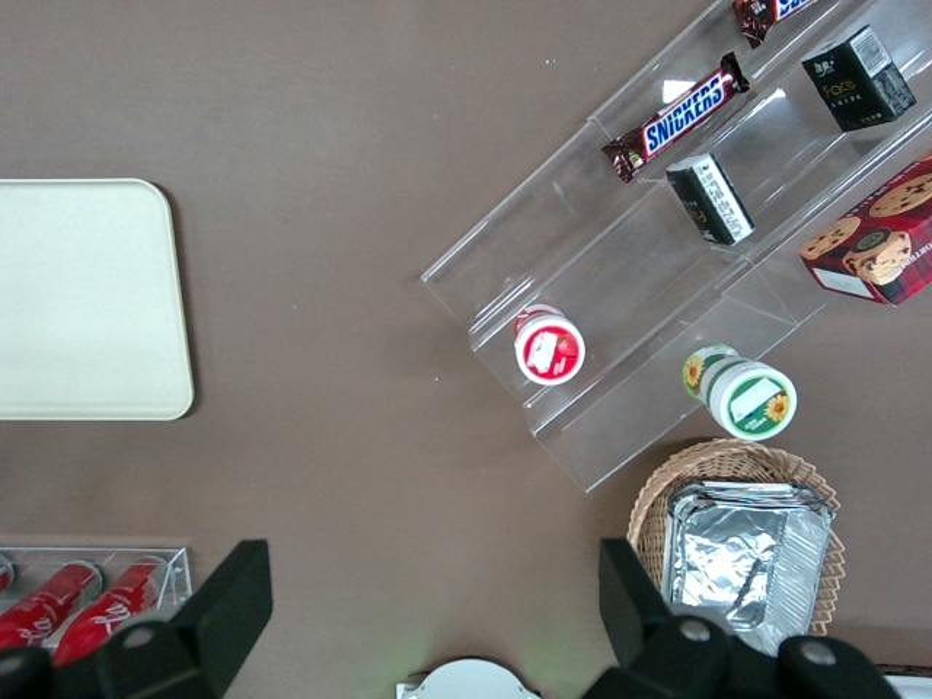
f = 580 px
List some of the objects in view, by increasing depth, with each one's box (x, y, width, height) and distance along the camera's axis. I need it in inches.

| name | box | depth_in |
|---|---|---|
| white red-lidded bottle | [514, 304, 71, 82] | 16.2 |
| small black box | [667, 153, 87, 92] | 16.7 |
| chocolate bar | [601, 52, 148, 130] | 19.6 |
| silver foil package | [661, 482, 173, 173] | 23.4 |
| clear plastic bin | [422, 0, 510, 489] | 23.5 |
| wicker basket | [628, 440, 217, 195] | 25.1 |

